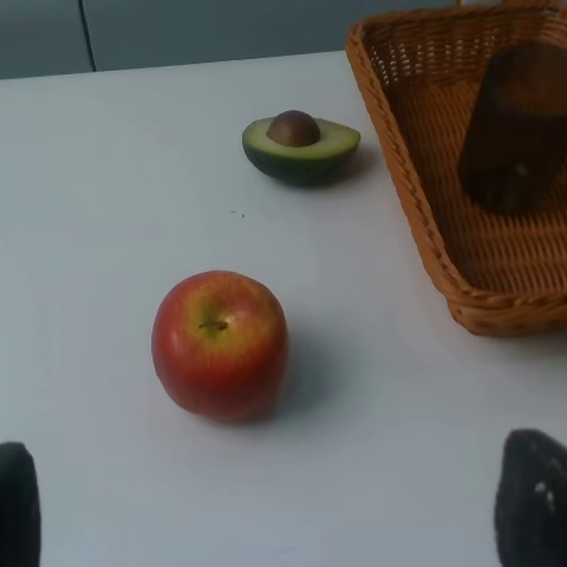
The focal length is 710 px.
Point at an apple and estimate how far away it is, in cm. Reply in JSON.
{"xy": [220, 341], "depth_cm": 37.6}
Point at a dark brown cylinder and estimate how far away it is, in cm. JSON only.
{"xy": [521, 124], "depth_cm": 43.2}
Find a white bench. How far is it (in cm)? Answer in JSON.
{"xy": [13, 236], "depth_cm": 50.1}
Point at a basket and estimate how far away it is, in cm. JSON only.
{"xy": [425, 225], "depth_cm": 42.7}
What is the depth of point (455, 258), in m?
0.481
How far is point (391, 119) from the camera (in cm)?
48.3
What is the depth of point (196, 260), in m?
0.492
